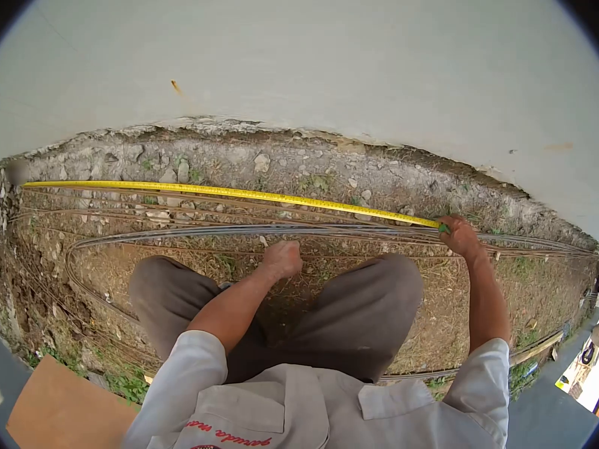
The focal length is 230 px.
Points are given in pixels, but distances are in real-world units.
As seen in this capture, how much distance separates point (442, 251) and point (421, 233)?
5.35 inches

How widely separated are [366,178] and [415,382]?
0.578m

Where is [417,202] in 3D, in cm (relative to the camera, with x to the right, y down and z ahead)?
(39.5, -7.9, 70.6)

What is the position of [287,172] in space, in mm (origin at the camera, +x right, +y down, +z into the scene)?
(-35, -155, 681)

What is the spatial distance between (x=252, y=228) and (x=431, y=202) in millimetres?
607

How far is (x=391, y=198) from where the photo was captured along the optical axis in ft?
2.284

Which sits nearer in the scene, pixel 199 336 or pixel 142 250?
pixel 199 336

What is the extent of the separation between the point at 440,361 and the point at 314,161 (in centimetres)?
97.1

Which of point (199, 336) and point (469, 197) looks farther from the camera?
point (469, 197)

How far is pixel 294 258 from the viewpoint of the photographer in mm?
534

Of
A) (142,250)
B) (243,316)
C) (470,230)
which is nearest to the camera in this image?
(243,316)

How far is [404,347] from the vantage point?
0.734m

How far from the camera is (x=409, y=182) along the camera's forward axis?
68.9cm

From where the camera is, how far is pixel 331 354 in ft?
1.217

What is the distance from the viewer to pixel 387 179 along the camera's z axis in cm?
68.3

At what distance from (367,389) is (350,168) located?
0.590 meters

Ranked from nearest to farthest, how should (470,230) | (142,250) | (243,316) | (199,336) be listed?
(199,336) → (243,316) → (470,230) → (142,250)

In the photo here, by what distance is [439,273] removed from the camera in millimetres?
735

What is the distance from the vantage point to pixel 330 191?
691 mm

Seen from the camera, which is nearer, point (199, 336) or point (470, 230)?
point (199, 336)

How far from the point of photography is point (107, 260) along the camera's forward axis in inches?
25.98

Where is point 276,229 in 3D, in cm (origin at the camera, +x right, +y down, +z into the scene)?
(-6.8, 1.5, 68.9)

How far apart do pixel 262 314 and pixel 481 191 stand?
941 mm
